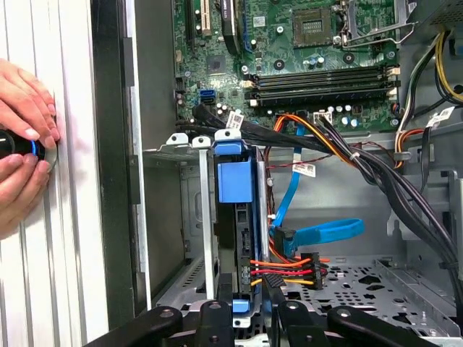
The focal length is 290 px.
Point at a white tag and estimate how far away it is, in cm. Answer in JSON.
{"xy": [438, 118], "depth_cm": 23.6}
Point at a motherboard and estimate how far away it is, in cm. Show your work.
Pixel: (262, 59)
Edges: (176, 66), (397, 66)
Apparent span = 397 − 176 = 221 px
Physical span ≈ 24.0 cm
Depth = focal length × physical span / apparent span = 290 × 24.0 / 221 = 31.5 cm
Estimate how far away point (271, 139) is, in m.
0.260
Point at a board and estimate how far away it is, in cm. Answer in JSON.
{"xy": [265, 16], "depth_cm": 32.1}
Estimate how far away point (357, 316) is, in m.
0.105
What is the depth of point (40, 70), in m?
0.380
